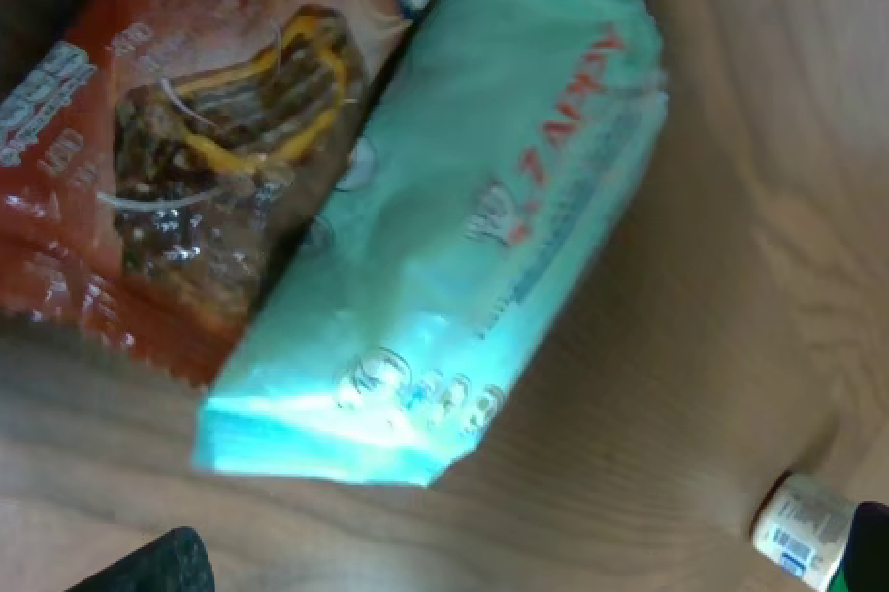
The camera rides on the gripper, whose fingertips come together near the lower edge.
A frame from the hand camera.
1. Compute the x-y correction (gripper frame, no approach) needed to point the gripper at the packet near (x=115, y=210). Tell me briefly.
Move 56 mm to the left and 51 mm up.
